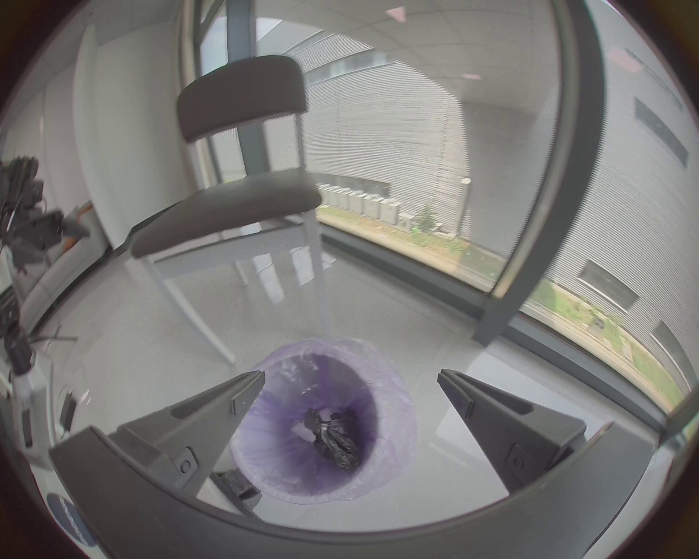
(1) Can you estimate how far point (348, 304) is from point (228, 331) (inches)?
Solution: 17.2
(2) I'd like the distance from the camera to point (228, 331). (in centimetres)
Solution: 58.5
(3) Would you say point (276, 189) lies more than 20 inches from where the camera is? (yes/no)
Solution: No.
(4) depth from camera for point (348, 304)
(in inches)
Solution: 25.7
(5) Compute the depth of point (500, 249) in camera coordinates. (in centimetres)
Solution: 43.9
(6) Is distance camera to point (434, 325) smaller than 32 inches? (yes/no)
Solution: Yes.
